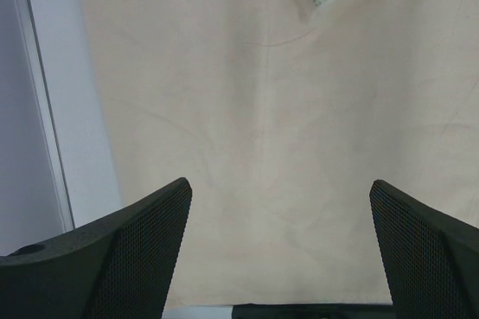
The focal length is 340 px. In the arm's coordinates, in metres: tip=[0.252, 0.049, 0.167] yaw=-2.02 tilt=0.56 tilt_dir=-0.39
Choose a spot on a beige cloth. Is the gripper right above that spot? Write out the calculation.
Beige cloth: pixel (421, 92)
Spot straight below the gripper: (288, 113)
Gap right in the picture ≈ 0.113 m
Gap up in the picture ≈ 0.019 m
Picture right, in the arm's axes = (cos(yaw), sin(yaw)) = (cos(-2.02), sin(-2.02)) = (-0.434, -0.901)
Picture up, in the arm's axes = (-sin(yaw), cos(yaw)) = (0.901, -0.434)
Move = gap right × picture right + gap up × picture up = 0.113 × (-0.434, -0.901) + 0.019 × (0.901, -0.434) = (-0.032, -0.110) m
New position = tip + move = (0.252, 0.049) + (-0.032, -0.110) = (0.220, -0.061) m
Length of the move = √((-0.032)² + (-0.110)²) = 0.115 m
Lined up (within 0.02 m)? 0.115 ≥ 0.02, so no
